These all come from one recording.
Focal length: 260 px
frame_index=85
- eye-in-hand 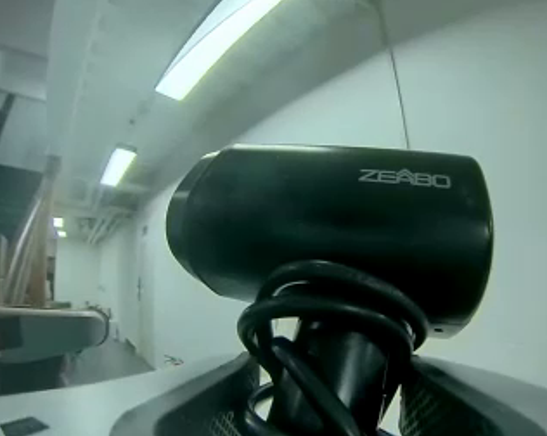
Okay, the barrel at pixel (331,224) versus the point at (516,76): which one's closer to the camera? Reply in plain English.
The barrel at pixel (331,224) is closer.
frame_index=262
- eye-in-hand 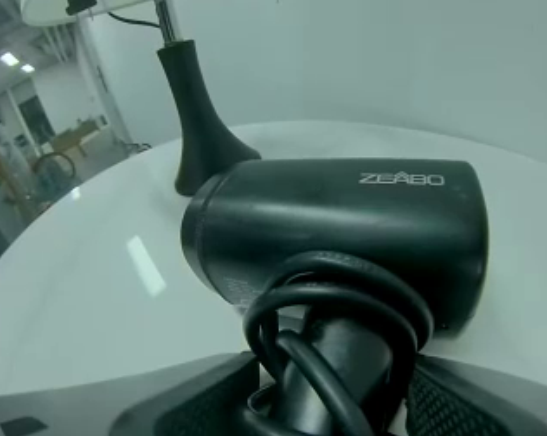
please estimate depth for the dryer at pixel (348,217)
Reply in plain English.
It's 90 millimetres away.
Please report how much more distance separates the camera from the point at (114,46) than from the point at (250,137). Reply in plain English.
Depth difference is 962 millimetres.
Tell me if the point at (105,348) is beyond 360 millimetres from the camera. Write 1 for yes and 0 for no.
0
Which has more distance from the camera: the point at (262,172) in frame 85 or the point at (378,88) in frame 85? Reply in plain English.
The point at (378,88) in frame 85, by depth.
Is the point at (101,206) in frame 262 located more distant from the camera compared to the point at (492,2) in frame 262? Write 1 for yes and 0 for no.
1
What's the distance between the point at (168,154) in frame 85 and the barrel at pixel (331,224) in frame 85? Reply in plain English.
My estimate is 3162 millimetres.
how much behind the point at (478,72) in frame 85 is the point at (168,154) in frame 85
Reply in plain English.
It's 2240 millimetres farther away.
